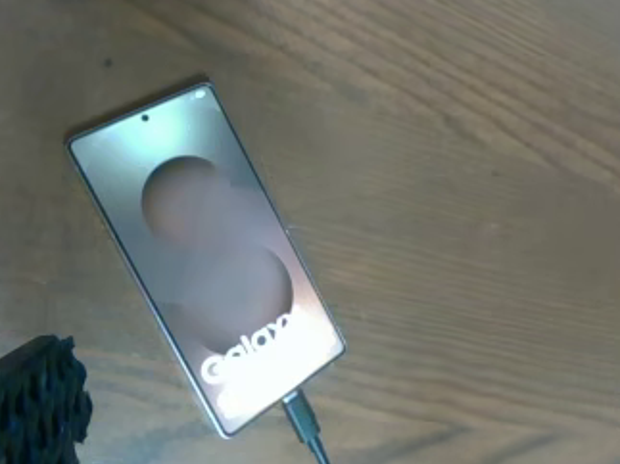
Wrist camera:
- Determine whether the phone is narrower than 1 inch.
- No
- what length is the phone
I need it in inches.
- About 6.3 inches
